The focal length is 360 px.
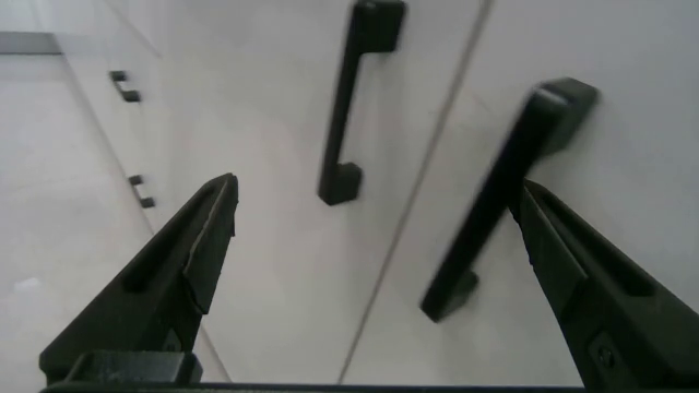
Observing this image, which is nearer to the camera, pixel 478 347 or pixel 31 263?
pixel 478 347

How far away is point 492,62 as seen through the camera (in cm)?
13.7

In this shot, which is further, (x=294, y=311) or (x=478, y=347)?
(x=294, y=311)

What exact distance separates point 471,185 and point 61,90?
66.21 inches

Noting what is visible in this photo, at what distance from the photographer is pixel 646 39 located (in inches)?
3.97

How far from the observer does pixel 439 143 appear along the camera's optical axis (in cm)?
16.5

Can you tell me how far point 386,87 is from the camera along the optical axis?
0.17 metres

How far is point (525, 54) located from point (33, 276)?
0.96 m

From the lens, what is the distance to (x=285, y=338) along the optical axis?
35.4 centimetres

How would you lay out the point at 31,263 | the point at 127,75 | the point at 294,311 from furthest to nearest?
the point at 31,263
the point at 127,75
the point at 294,311

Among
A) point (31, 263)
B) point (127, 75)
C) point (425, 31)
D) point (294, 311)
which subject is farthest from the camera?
point (31, 263)

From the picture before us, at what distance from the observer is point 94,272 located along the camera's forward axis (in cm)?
77.1

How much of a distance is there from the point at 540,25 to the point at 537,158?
0.05 metres

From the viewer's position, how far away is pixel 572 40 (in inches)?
4.51

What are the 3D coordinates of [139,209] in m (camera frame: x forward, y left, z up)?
(0.946, 0.549, -0.040)

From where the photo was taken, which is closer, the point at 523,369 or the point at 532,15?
the point at 532,15

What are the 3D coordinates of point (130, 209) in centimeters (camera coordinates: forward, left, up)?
(94.1, 57.0, -4.0)

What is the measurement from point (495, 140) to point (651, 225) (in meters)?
0.06

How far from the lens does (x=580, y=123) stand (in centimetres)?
11.6

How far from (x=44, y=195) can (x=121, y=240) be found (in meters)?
0.28

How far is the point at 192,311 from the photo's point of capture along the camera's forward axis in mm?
92

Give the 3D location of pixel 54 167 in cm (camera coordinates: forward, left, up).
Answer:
(101.1, 83.0, 7.5)

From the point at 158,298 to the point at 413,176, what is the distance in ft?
0.43
